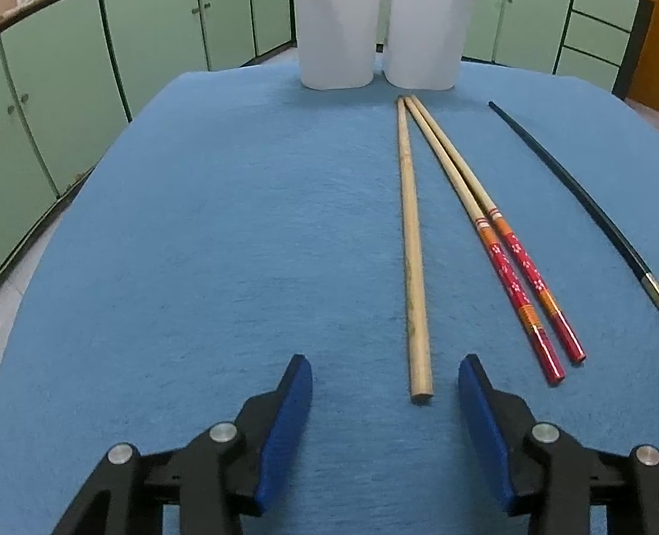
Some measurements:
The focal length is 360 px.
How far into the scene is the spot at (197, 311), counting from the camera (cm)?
14.7 cm
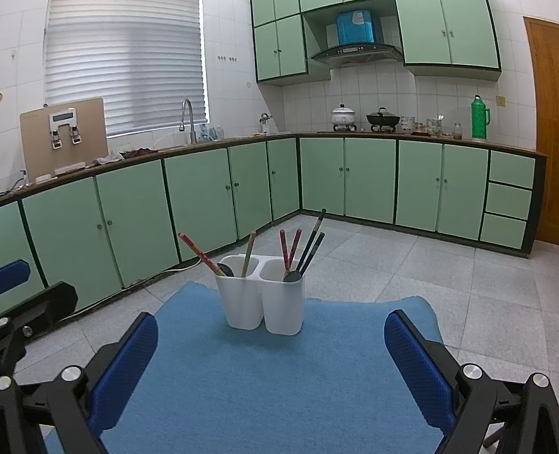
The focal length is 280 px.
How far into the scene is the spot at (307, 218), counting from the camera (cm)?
265.8 cm
